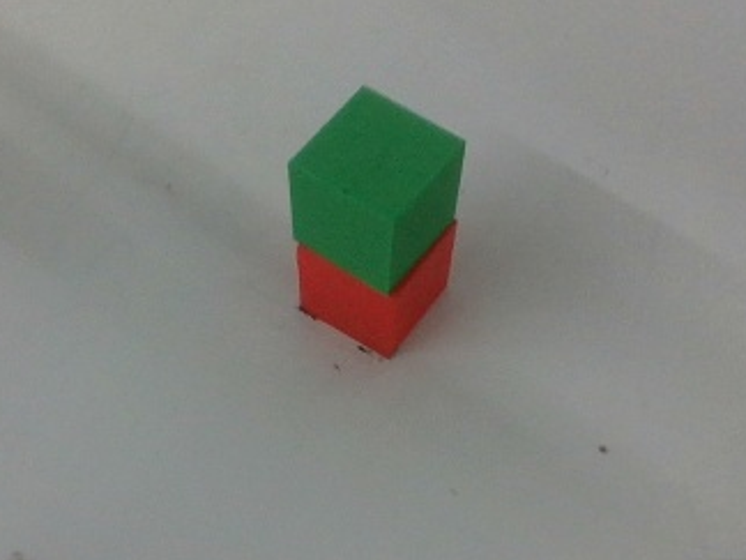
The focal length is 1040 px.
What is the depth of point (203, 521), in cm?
43.8
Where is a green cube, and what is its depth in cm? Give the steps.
Pixel: (378, 164)
Edge pixels: (329, 258), (418, 115)
Apparent size = sqrt((418 - 329)^2 + (258 - 115)^2) = 168 px
Actual size: about 6.7 cm
Depth = focal length * actual size / apparent size = 1040 * 6.7 / 168 = 41.5 cm
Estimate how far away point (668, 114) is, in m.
0.558
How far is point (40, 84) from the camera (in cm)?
56.2
